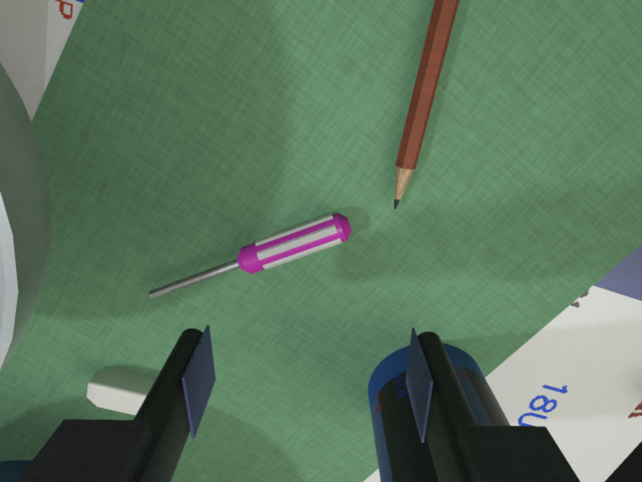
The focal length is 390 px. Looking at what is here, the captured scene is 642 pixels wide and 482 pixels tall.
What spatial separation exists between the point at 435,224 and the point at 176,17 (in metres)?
0.12

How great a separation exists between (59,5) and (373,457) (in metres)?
0.25

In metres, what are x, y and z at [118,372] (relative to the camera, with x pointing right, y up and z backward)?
(-0.099, -0.064, -0.191)

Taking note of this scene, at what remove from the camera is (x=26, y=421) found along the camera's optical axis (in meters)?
0.21

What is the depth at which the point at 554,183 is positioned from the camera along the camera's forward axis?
157mm

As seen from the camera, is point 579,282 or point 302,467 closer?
point 579,282

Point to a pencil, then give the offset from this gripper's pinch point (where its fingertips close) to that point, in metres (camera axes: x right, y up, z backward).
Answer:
(423, 91), offset (0.039, 0.088, -0.011)

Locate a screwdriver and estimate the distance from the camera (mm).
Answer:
(275,250), 154 mm

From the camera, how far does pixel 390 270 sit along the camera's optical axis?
17.2 centimetres

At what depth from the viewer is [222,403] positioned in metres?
0.20

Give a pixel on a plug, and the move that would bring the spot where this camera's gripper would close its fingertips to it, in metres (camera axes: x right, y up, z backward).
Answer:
(119, 390), offset (-0.091, -0.034, -0.058)

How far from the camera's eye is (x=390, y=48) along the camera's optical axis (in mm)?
137

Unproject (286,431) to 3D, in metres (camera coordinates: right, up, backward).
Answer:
(-0.019, -0.103, -0.211)

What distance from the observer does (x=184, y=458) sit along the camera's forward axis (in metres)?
0.22

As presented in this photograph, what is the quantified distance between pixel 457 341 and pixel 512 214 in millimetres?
66

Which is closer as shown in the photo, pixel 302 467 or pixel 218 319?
pixel 218 319

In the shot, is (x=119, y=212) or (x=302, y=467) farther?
(x=302, y=467)

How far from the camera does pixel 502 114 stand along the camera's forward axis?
0.15m

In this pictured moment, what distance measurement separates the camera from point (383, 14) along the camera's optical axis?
0.13 m

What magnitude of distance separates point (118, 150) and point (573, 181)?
180 millimetres
